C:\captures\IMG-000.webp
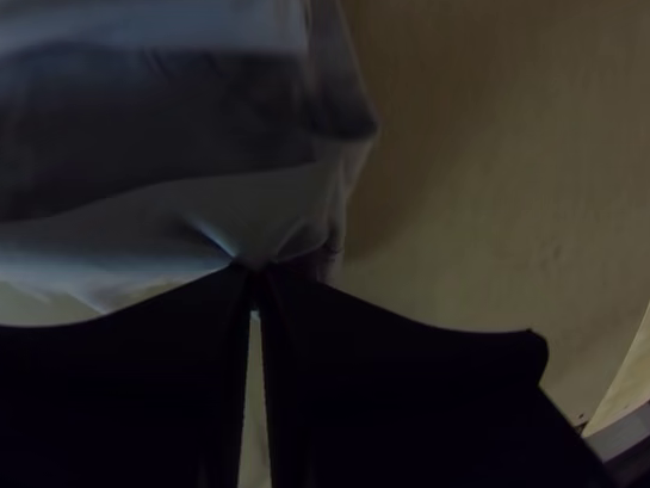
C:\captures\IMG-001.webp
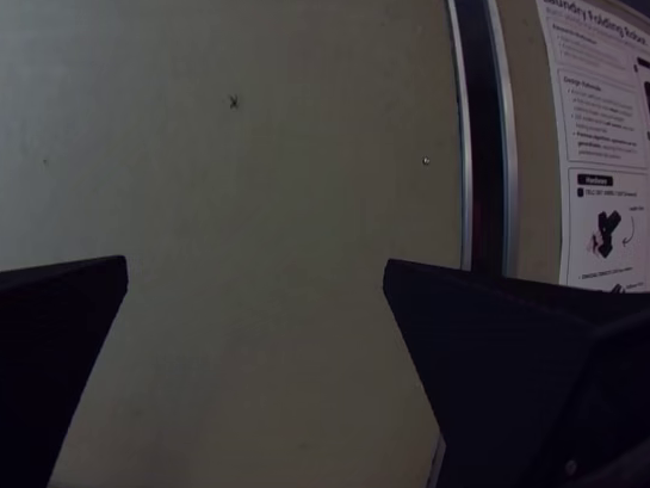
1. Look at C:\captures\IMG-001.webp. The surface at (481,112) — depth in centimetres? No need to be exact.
About 64 cm.
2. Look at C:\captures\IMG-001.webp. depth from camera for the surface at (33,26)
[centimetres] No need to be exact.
About 49 cm.
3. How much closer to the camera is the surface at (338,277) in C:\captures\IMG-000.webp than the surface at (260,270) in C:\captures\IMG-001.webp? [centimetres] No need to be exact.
36 cm.
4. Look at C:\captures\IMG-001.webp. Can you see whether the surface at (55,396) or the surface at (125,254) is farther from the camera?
The surface at (125,254).
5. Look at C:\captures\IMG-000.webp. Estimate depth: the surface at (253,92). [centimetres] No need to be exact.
About 15 cm.
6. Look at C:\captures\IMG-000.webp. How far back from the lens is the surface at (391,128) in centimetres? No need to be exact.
About 18 cm.
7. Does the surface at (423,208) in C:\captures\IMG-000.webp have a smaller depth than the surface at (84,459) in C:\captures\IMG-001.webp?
Yes.
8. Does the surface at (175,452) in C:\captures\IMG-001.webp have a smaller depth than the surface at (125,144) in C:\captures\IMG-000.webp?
No.
